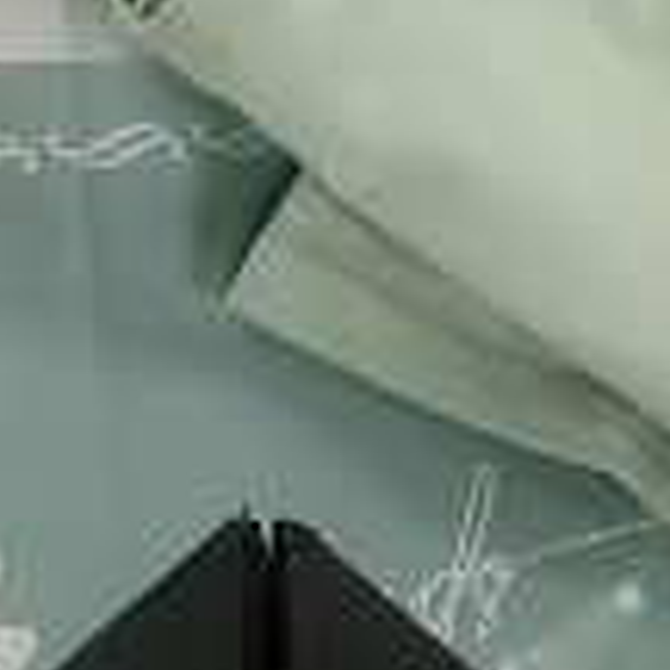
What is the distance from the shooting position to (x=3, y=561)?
30.9 centimetres

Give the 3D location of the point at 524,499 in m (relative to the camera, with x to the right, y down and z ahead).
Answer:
(0.049, 0.042, 0.384)

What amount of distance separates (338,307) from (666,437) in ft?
0.35

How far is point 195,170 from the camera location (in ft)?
1.08

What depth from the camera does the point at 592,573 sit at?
0.40m

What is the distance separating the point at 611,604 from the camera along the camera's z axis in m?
0.40

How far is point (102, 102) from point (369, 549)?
12.4 centimetres

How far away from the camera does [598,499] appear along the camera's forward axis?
0.40 meters

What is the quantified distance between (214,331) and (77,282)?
35 millimetres

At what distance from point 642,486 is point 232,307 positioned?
13.2cm

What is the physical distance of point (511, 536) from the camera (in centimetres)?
38.3

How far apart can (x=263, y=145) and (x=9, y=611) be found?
0.383ft

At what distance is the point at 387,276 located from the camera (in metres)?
0.36

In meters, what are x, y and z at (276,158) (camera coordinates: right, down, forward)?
(-0.013, -0.040, 0.340)

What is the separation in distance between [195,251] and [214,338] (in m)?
0.02

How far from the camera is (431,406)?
0.37m

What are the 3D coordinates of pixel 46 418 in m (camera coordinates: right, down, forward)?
(-0.061, 0.018, 0.313)

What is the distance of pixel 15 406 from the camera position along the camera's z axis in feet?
1.01
